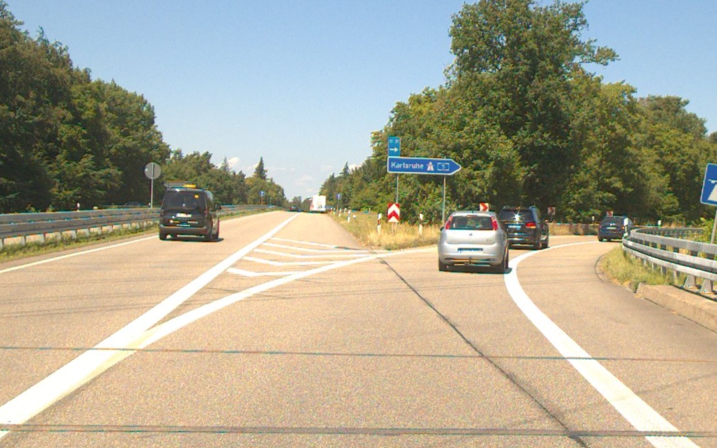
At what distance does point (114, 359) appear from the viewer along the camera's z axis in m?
10.6

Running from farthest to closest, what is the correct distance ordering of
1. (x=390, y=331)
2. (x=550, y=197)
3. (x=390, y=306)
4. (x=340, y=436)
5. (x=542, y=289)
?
(x=550, y=197) → (x=542, y=289) → (x=390, y=306) → (x=390, y=331) → (x=340, y=436)

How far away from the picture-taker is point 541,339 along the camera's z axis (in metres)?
12.8

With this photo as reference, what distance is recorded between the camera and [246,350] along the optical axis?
445 inches

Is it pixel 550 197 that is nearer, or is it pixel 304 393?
pixel 304 393

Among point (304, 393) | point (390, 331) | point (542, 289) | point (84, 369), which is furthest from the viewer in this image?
point (542, 289)

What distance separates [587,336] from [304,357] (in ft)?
13.5

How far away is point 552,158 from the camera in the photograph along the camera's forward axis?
246 feet

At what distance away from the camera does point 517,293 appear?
65.1 feet

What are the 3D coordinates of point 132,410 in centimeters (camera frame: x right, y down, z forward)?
(-166, 131, 804)

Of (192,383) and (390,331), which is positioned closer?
(192,383)

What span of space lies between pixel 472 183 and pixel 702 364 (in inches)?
2149

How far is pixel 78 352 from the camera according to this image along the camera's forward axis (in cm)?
1092

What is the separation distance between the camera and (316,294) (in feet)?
60.4

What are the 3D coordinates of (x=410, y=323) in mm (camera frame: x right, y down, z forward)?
(694, 1254, 14240)

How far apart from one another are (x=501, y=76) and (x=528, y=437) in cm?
6873

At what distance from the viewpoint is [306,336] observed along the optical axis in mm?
12602

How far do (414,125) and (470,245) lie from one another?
52206mm

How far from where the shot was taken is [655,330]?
1414 cm

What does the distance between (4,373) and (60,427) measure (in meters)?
2.41

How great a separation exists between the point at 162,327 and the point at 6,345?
2.16 meters

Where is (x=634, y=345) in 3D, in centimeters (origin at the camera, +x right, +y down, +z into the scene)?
(321, 135, 1240)

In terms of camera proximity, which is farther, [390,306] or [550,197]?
[550,197]
